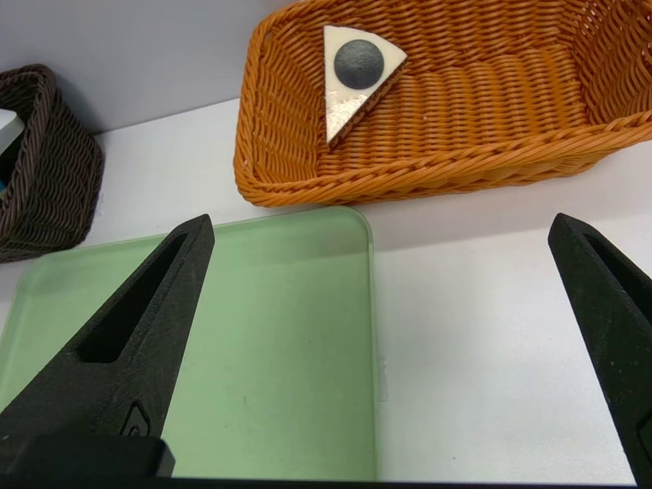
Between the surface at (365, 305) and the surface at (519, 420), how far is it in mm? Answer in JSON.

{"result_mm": 133}

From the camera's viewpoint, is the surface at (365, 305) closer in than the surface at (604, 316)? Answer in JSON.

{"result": false}

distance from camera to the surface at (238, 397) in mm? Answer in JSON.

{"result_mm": 346}

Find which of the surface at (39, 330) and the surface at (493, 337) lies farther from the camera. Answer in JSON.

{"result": "surface at (39, 330)"}

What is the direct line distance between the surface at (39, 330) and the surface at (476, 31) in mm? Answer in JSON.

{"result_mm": 502}

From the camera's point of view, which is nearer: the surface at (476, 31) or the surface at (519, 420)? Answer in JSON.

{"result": "surface at (519, 420)"}

